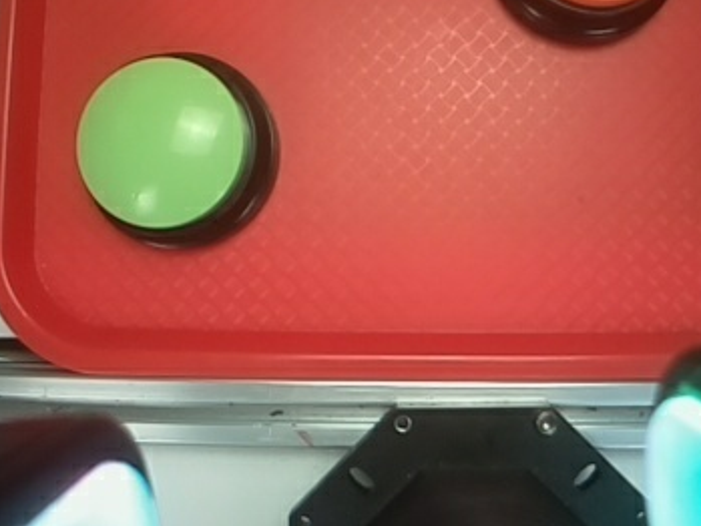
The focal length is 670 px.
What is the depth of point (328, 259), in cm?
29.1
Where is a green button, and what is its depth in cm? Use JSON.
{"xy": [163, 137], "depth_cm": 25.9}
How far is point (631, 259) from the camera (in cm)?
29.3
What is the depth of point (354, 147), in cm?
29.6
